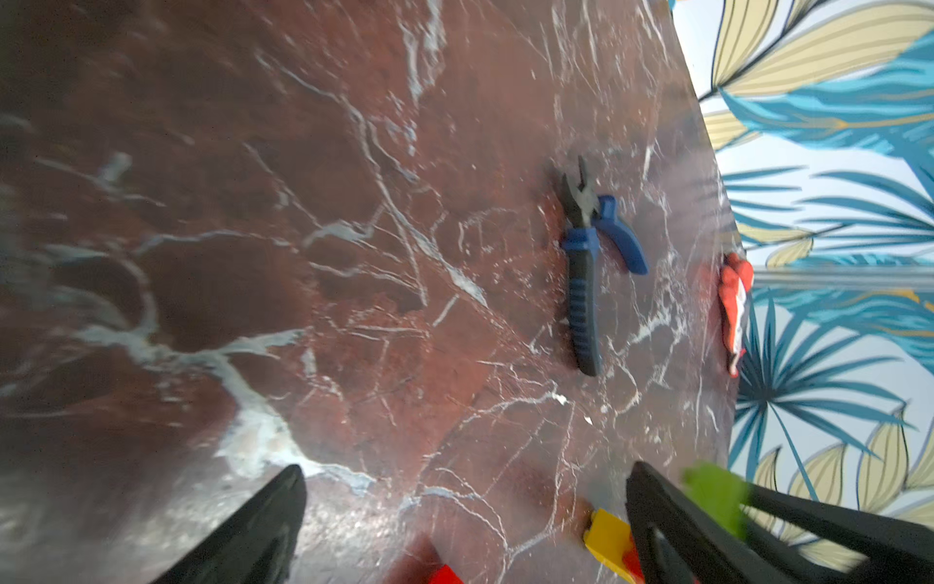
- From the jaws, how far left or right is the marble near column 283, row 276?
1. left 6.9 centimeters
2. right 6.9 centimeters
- 1. left 6.9 centimeters
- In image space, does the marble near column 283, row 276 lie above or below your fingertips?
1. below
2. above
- 2. above
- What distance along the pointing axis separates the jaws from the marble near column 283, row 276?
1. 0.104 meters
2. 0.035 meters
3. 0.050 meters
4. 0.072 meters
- 3. 0.050 meters
